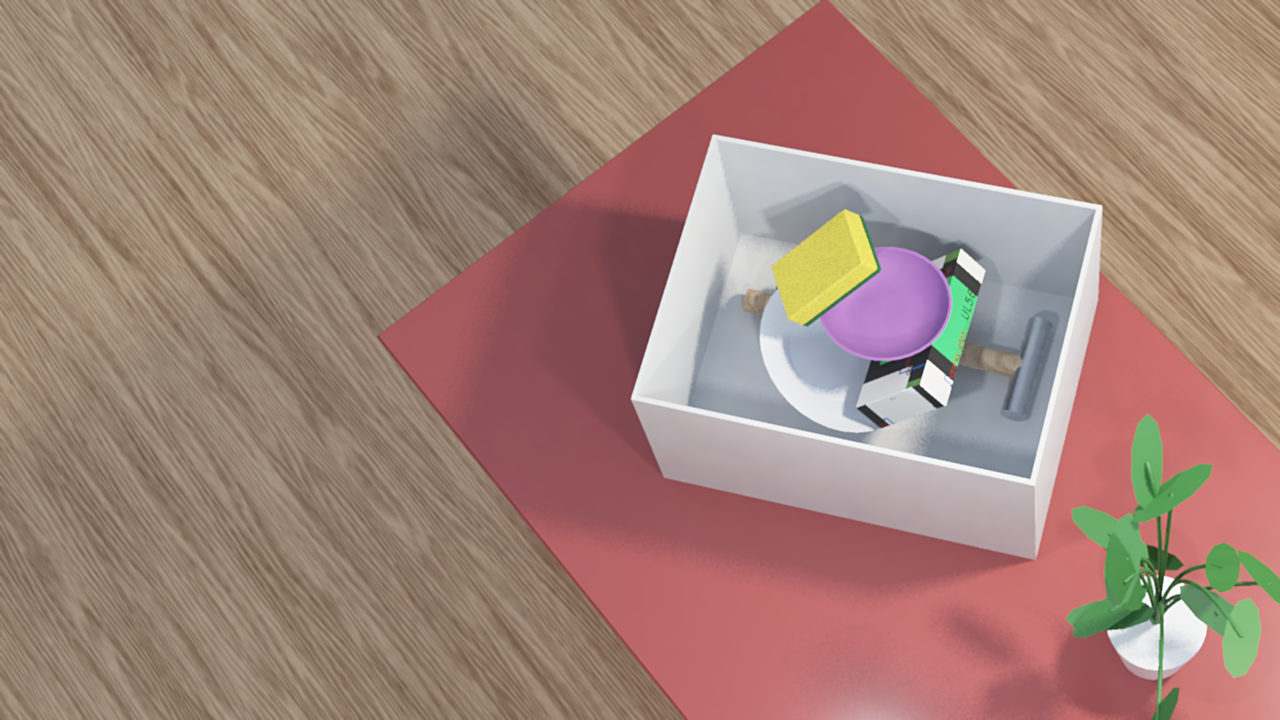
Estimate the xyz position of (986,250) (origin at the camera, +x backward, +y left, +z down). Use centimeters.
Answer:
(-248.3, -36.3, -11.5)

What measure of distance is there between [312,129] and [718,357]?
1.272 meters

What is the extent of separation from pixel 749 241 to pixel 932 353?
315mm

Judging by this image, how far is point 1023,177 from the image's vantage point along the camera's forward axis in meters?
3.416

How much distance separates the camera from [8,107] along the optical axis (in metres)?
3.742

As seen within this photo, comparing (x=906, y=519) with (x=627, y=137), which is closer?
(x=906, y=519)

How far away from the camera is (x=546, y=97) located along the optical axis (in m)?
3.595

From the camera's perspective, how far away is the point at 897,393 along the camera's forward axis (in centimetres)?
238.2

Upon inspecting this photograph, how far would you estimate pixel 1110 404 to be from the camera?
2.477m

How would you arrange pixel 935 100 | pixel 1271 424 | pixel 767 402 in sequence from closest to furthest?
1. pixel 767 402
2. pixel 1271 424
3. pixel 935 100

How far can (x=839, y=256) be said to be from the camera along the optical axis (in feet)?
7.762

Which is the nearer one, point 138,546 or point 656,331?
point 656,331

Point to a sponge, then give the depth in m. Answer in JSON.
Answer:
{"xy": [826, 268], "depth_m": 2.375}

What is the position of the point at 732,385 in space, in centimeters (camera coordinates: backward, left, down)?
(-255.0, -10.0, 2.7)

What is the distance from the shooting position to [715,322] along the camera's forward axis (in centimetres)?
258.3

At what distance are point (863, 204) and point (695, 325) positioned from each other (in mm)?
217

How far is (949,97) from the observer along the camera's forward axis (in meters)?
3.487

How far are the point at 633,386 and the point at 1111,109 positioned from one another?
1.175 metres
